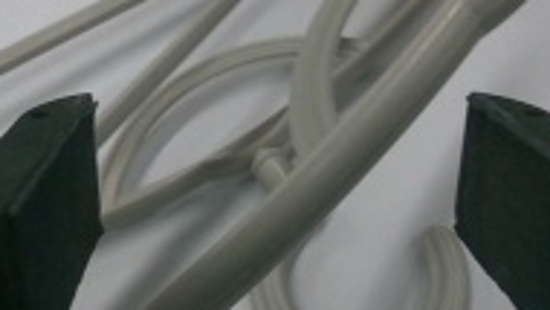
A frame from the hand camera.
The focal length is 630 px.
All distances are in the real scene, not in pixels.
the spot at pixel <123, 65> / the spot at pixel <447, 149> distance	14 centimetres
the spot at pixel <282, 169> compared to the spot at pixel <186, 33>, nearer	the spot at pixel <282, 169>
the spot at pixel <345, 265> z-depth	20 centimetres
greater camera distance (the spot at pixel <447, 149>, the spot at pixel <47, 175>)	the spot at pixel <447, 149>
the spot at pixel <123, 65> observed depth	27 centimetres
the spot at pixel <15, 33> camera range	30 centimetres
